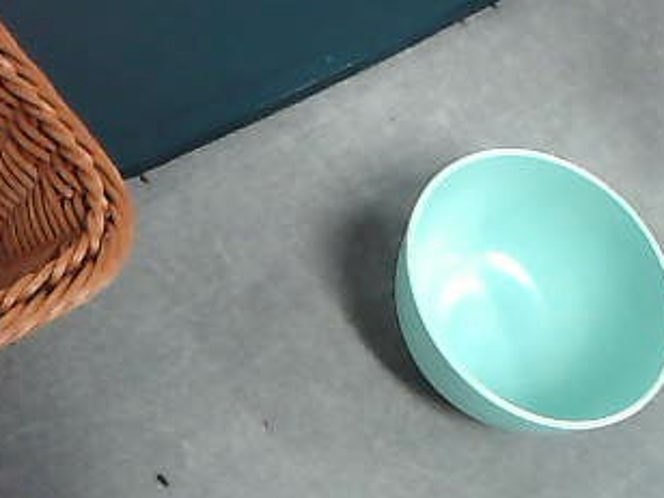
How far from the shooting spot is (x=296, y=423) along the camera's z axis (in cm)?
37.8

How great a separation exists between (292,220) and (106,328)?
91mm

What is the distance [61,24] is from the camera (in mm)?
424

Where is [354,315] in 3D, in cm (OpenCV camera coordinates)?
(0.9, 2.8, 40.9)

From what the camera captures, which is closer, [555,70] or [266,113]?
[266,113]

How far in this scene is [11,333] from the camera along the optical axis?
302 millimetres

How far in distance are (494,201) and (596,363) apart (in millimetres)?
84

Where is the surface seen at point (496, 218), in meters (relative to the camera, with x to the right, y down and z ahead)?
(0.074, -0.014, 0.435)

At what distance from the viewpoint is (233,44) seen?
1.468 ft

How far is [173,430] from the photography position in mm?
363

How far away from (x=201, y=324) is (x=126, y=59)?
0.119m

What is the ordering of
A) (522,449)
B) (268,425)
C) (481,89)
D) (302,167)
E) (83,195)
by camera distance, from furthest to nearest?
(481,89), (302,167), (522,449), (268,425), (83,195)

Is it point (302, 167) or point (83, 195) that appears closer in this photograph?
point (83, 195)

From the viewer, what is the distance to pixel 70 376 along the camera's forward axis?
1.185 ft

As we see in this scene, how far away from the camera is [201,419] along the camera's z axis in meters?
0.368

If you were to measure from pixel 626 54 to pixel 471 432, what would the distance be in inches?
9.88

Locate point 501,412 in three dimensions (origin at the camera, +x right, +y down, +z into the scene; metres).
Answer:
(0.063, 0.062, 0.361)

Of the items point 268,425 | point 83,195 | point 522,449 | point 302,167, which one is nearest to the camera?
point 83,195

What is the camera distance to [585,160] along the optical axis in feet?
1.610

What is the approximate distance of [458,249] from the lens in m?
0.436

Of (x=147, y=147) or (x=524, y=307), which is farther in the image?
(x=524, y=307)

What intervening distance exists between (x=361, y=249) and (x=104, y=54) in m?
0.130
